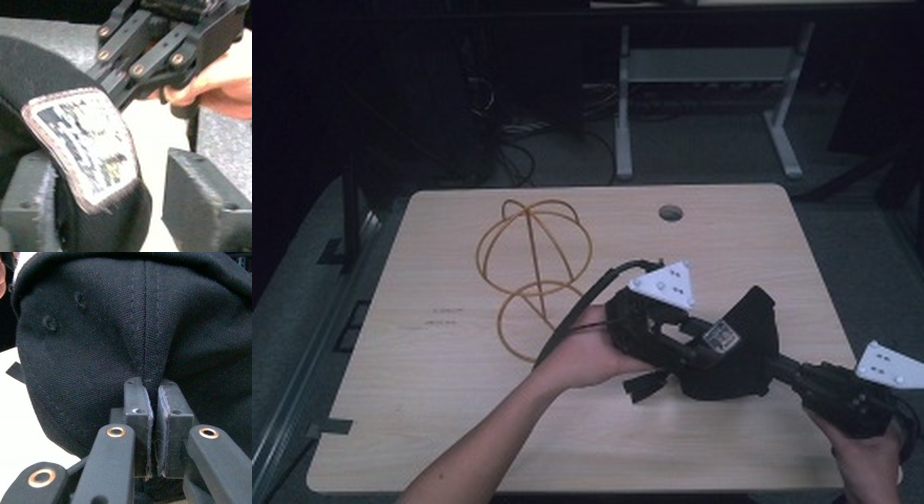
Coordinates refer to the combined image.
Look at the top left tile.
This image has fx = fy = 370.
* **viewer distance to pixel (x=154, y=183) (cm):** 34.0
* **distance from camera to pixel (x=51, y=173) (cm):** 8.7
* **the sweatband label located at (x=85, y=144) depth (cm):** 11.3
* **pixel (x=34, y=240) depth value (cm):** 7.1
